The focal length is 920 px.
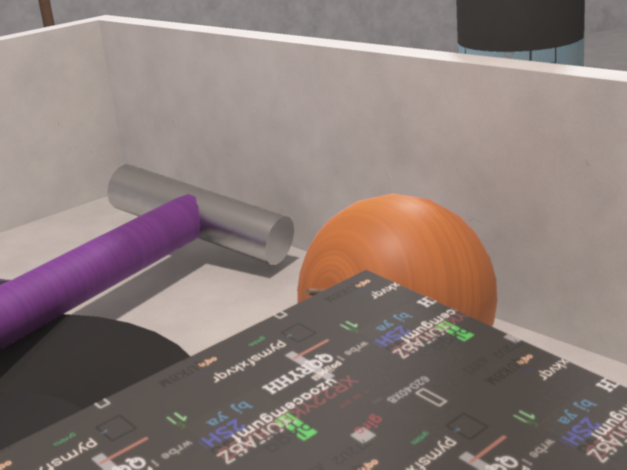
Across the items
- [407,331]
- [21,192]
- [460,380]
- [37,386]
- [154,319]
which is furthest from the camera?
[21,192]

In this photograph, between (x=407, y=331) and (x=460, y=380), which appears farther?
(x=407, y=331)

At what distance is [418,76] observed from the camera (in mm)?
408

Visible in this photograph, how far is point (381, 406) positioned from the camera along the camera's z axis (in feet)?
0.787

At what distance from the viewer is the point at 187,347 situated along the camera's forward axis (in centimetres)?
42.3

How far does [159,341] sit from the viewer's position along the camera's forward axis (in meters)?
0.391

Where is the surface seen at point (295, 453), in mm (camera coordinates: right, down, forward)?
(-4, 53, 224)

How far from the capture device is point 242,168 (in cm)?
53.2

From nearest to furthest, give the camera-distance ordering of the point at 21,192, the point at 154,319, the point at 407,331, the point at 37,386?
the point at 407,331 → the point at 37,386 → the point at 154,319 → the point at 21,192

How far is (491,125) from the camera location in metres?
0.387

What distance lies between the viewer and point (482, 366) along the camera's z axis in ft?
0.836

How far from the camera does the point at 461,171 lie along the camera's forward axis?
408 millimetres

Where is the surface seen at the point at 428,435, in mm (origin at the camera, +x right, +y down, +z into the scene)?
(29, 50, 229)

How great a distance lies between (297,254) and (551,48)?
0.177 m

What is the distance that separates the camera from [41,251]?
0.549 m

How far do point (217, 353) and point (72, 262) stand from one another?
0.601 ft

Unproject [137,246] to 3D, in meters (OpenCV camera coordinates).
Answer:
(-0.087, 0.006, 0.454)

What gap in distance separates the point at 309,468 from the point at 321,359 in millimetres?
46

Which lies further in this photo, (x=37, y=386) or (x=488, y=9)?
(x=488, y=9)

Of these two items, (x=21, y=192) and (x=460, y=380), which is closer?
(x=460, y=380)

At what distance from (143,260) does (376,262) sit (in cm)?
16.7

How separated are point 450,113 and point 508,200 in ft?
0.149

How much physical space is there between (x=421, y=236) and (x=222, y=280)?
17.8cm
